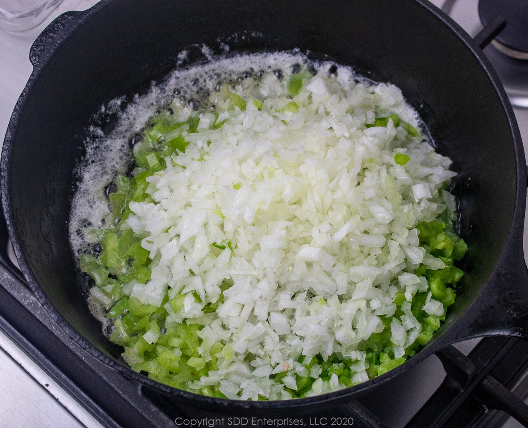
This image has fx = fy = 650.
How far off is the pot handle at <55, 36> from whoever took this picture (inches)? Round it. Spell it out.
Fourteen inches.
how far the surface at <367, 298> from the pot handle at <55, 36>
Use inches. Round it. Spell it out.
Eight inches.
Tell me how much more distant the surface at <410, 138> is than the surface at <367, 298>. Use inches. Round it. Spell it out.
Two inches.
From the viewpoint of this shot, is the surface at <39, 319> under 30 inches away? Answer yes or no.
Yes.
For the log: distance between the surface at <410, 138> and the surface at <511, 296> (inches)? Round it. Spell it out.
Five inches.
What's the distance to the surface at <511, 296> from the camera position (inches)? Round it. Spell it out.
Twelve inches.
